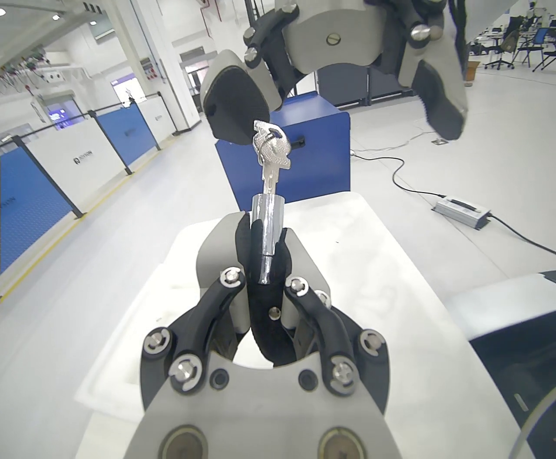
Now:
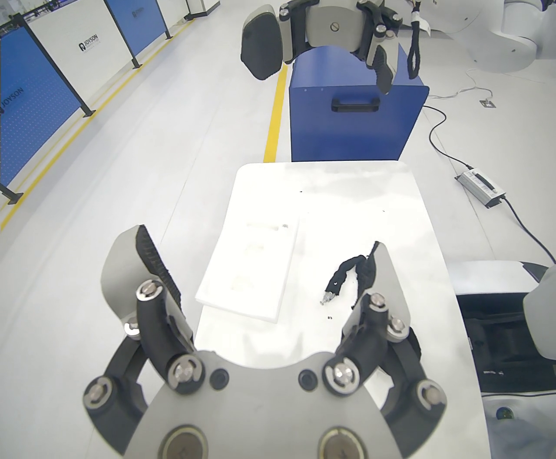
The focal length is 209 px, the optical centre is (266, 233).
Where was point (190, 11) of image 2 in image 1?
[177, 129]
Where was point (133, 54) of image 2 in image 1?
[125, 164]
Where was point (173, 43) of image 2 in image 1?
[163, 154]
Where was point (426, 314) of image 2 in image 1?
[429, 378]
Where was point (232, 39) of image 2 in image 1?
[210, 143]
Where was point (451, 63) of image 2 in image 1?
[396, 122]
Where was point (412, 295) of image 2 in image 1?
[399, 348]
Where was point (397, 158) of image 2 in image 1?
[347, 189]
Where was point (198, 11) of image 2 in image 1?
[183, 128]
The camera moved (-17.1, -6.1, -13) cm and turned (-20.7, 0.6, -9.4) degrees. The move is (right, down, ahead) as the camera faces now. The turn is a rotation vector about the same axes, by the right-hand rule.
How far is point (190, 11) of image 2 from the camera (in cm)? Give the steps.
In image 1: (177, 129)
Lens distortion: too large to triangulate
Depth ~ 454.0 cm
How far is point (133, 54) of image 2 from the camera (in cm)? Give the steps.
In image 1: (125, 164)
Lens distortion: too large to triangulate
Depth ~ 330.1 cm
